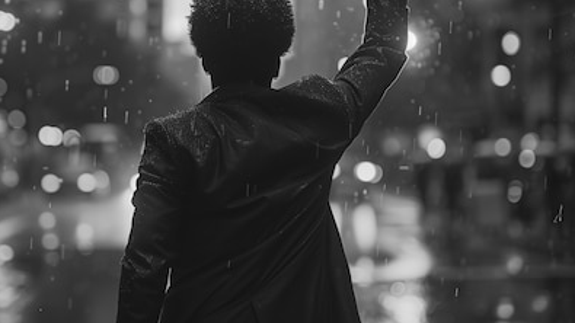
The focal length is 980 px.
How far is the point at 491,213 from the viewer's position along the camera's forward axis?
21.4m

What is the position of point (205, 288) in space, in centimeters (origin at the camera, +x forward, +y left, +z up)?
(240, 20, -31)

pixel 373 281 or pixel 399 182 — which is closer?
pixel 373 281

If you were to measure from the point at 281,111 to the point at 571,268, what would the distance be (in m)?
12.4

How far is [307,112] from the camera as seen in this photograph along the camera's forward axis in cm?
248

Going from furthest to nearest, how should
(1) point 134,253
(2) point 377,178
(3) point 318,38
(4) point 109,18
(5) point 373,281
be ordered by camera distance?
(4) point 109,18 > (2) point 377,178 > (3) point 318,38 > (5) point 373,281 > (1) point 134,253

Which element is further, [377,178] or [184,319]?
[377,178]

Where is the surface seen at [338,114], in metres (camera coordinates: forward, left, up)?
(2.51, -0.13, 0.12)

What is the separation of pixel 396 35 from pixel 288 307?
2.67 ft

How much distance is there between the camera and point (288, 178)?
2467mm

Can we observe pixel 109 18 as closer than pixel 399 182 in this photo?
No

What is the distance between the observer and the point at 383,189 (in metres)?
49.8

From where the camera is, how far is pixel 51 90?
42155 mm

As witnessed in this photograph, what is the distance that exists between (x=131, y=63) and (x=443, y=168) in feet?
119

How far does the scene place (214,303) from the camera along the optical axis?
2.39 metres

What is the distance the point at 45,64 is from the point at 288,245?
132 feet

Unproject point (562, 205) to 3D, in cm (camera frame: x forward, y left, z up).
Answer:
(2168, -599, -96)

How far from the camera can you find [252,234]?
95.5 inches

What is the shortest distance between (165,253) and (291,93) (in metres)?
0.51

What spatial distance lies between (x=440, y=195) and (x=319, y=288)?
74.6ft

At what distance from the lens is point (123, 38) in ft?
195

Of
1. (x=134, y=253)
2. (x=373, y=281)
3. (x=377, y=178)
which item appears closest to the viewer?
(x=134, y=253)

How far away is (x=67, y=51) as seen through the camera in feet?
149
